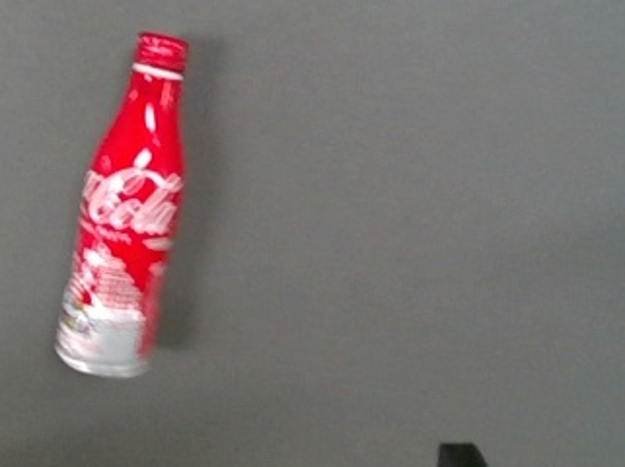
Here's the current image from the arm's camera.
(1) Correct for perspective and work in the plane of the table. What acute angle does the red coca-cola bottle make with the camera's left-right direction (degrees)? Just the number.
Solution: 77
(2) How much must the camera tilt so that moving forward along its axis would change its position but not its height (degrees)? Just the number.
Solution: 78
